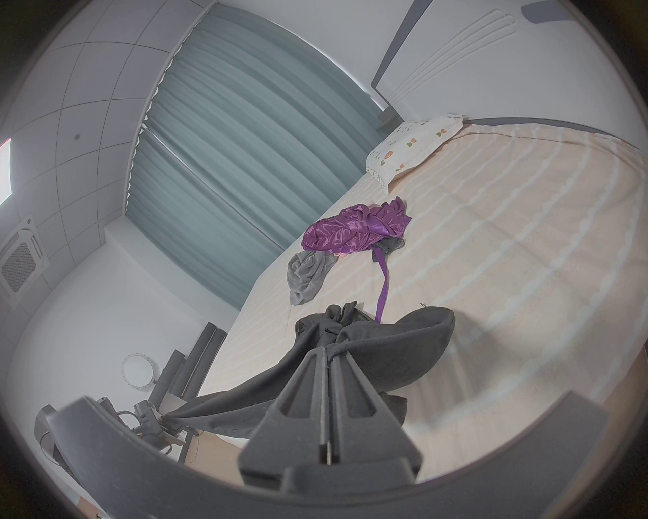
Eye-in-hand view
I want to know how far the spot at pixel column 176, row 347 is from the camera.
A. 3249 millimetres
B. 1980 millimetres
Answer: B. 1980 millimetres
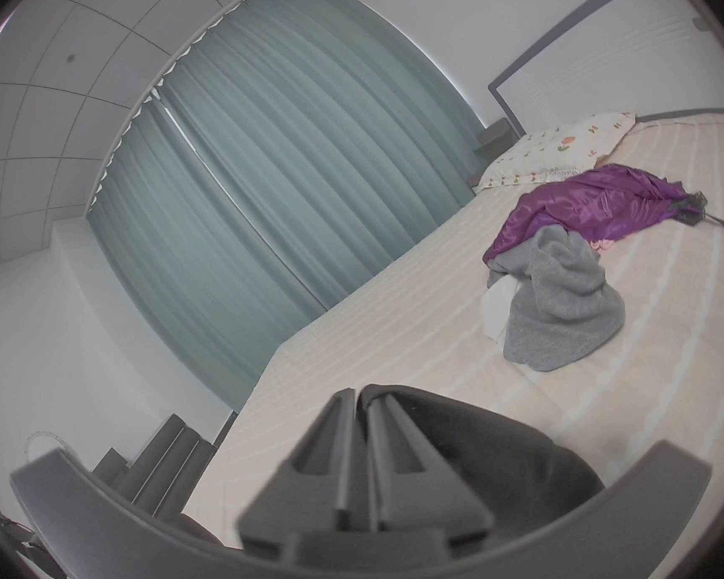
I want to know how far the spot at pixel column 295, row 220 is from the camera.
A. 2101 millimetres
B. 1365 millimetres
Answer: B. 1365 millimetres
